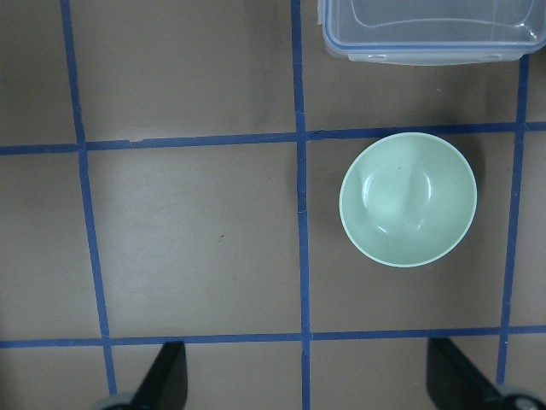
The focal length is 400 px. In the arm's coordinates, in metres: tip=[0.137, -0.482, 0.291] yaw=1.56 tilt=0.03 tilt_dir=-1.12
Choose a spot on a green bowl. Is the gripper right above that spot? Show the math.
Green bowl: at (408, 196)
Where the gripper would land: (292, 223)
Gap right in the image ~ 0.129 m
Gap up in the image ~ 0.030 m
Image right, in the arm's axes = (cos(yaw), sin(yaw)) = (cos(1.56), sin(1.56)) = (0.011, 1.000)
Image up, in the arm's axes = (-sin(yaw), cos(yaw)) = (-1.000, 0.011)
Move = gap right * image right + gap up * image up = 0.129 * (0.011, 1.000) + 0.030 * (-1.000, 0.011) = (-0.029, 0.129) m
Goal = tip + move = (0.137, -0.482) + (-0.029, 0.129) = (0.108, -0.353) m
Length of the move = sqrt((-0.029)**2 + 0.129**2) = 0.132 m
Lined up (within 0.02 m)? 0.132 >= 0.02, so no
